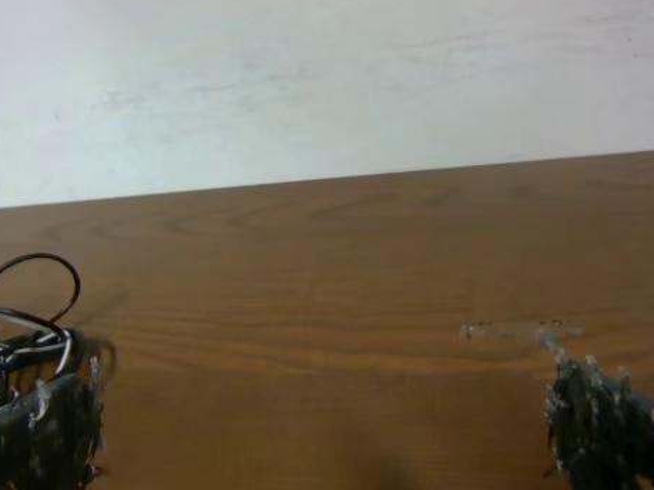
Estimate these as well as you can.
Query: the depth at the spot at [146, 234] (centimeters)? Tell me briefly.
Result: About 56.3 cm.
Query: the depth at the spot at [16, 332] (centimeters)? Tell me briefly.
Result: About 42.4 cm.
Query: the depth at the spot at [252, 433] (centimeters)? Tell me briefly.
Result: About 29.5 cm.
